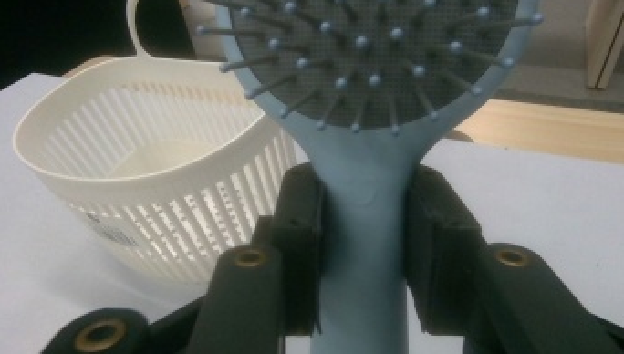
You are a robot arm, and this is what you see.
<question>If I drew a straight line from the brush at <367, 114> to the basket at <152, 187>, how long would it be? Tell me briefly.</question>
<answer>Close to 13.2 centimeters.</answer>
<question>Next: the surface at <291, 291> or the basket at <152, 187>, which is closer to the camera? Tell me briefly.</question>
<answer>Pretty sure it's the surface at <291, 291>.</answer>
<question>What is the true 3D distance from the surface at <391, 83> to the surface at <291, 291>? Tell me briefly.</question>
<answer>About 4.7 centimeters.</answer>
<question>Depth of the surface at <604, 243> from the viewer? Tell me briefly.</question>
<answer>Looks like 23.5 centimeters.</answer>
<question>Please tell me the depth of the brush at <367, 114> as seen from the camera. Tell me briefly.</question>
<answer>The brush at <367, 114> sits about 8.5 centimeters away.</answer>
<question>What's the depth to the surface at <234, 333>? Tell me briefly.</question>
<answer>I'd say 5.4 centimeters.</answer>
